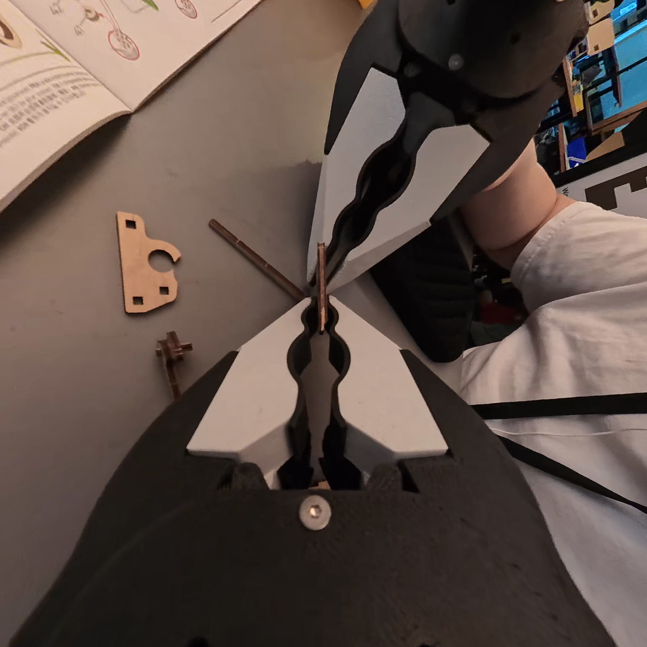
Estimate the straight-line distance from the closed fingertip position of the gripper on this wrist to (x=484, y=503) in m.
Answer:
0.115

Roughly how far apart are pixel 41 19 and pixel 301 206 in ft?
0.376

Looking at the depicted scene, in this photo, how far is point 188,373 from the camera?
0.373ft

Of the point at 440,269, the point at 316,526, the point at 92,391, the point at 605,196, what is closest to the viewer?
the point at 316,526

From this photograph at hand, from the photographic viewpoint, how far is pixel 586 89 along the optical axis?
12.315 ft

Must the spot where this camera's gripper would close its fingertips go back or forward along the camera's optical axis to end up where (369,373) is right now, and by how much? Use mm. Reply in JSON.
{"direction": "back", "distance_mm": 67}

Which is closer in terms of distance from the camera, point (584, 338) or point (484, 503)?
point (484, 503)

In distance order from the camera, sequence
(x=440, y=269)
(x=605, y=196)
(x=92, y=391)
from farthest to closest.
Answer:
1. (x=605, y=196)
2. (x=440, y=269)
3. (x=92, y=391)

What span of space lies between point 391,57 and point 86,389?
181mm

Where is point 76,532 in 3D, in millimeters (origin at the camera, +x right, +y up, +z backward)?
(-79, -67, -87)

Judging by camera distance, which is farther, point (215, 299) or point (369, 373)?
point (215, 299)

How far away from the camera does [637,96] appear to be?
368.1cm

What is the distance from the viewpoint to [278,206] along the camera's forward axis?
0.155 metres

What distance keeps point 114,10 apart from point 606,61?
6.366 metres

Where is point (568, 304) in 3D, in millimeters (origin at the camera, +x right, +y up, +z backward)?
(268, 20, -297)

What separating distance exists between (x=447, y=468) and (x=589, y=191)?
0.734 metres

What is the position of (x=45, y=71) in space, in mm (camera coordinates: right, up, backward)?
(-86, 78, -84)

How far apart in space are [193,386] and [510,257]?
0.411 meters

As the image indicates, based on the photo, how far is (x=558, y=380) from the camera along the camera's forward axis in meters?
0.259

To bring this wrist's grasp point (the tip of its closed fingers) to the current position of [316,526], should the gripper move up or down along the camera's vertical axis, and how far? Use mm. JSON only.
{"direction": "down", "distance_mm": 53}

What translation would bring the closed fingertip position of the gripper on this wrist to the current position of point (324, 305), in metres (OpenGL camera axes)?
(0.001, -0.007, 0.037)

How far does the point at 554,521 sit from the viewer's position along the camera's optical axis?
0.210m

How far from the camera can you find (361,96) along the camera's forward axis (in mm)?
125

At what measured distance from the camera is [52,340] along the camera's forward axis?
3.45 inches

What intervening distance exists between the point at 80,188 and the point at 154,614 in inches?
4.85

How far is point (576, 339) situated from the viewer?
0.885 feet

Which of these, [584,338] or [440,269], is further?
[584,338]
